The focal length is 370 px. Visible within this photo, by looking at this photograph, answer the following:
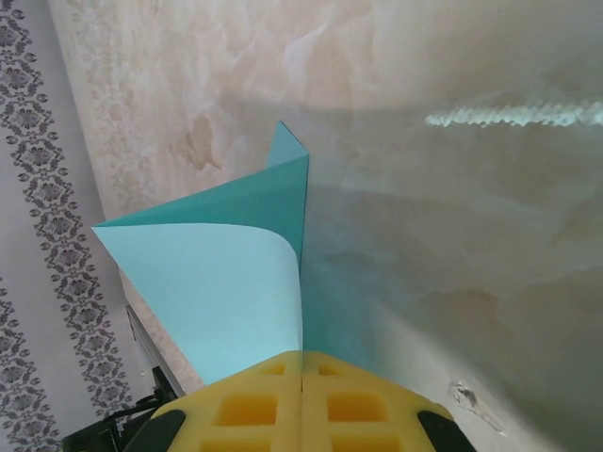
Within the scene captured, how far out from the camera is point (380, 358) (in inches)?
4.50

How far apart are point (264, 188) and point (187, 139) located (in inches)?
4.29

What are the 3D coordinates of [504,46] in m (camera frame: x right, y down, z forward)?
(0.036, -0.033, 0.065)

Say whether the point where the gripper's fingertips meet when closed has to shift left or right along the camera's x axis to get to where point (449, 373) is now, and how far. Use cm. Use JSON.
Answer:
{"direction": "right", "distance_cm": 3.7}

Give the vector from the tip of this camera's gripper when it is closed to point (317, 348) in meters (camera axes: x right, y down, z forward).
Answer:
(0.006, 0.011, 0.051)

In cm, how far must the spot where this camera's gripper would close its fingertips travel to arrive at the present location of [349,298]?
3.3

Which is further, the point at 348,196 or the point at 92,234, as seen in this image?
the point at 92,234

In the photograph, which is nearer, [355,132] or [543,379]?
[543,379]

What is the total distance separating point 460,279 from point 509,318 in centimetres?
1.3

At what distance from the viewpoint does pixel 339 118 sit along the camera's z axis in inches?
4.10

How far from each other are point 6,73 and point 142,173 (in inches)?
16.36

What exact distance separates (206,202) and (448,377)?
3.21 inches

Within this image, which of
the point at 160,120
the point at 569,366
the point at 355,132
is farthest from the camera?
the point at 160,120

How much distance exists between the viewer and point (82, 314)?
0.662 metres

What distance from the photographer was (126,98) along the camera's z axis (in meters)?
0.297

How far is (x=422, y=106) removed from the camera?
0.268ft

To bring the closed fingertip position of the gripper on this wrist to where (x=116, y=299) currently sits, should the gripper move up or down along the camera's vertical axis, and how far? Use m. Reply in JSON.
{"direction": "down", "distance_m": 0.095}

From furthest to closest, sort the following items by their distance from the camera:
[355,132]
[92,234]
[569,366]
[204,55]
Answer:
[92,234] → [204,55] → [355,132] → [569,366]

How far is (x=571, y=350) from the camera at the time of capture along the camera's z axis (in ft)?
0.224

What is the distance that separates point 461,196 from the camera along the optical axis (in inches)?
3.12

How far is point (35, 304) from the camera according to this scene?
0.620 meters

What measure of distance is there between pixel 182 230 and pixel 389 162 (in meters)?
0.062

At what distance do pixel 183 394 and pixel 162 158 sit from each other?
29.6cm

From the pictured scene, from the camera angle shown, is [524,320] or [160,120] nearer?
[524,320]

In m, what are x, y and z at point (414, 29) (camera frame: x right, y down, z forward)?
(0.024, -0.043, 0.079)

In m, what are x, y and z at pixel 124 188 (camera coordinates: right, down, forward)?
(-0.192, -0.045, 0.399)

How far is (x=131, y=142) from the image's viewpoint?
1.053ft
